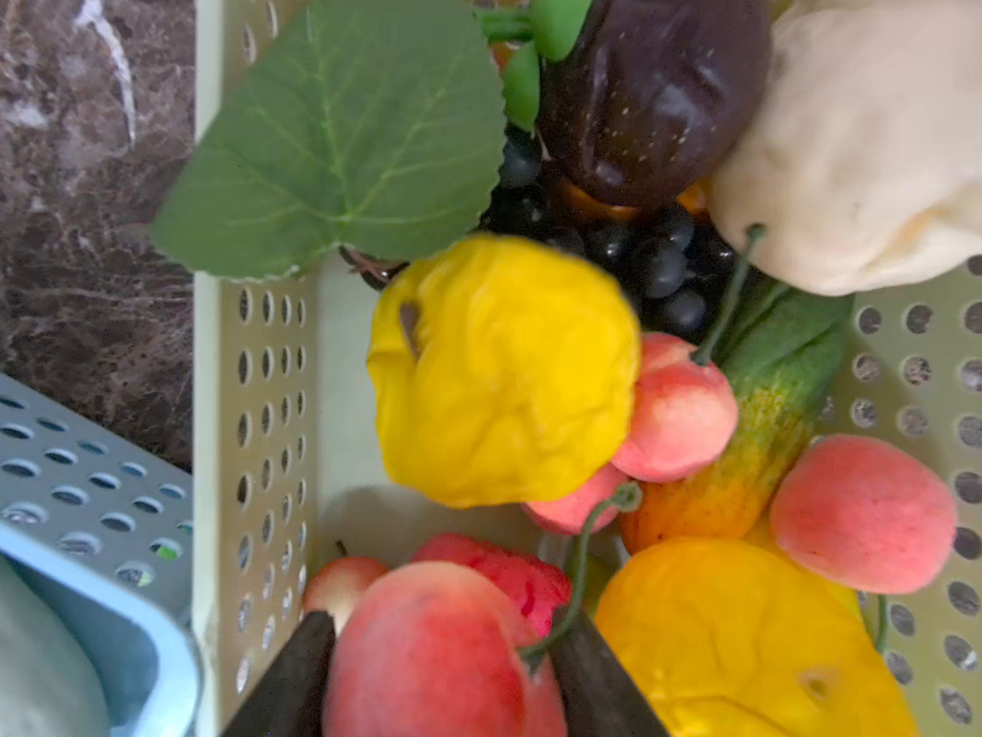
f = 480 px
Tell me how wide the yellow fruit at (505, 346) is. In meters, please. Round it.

0.06 metres

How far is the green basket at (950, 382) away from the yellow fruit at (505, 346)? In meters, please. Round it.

0.14 metres

